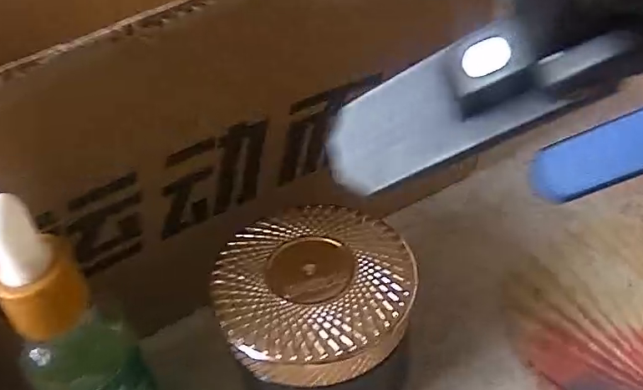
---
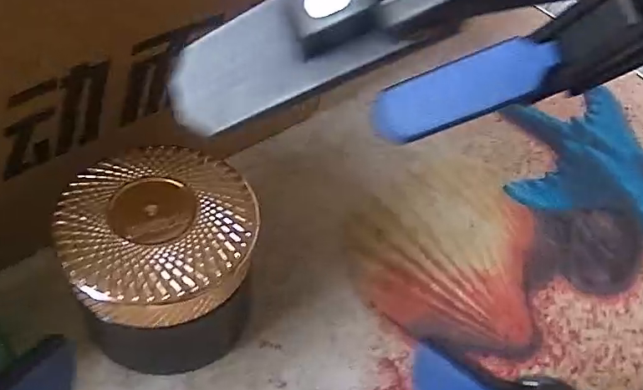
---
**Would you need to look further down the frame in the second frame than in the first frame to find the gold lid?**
no

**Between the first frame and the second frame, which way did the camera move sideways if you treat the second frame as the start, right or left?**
left

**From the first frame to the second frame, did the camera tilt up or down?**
down

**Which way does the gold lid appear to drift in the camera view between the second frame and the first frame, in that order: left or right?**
right

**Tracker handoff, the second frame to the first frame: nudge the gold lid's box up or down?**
down

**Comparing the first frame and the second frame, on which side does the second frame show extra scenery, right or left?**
right

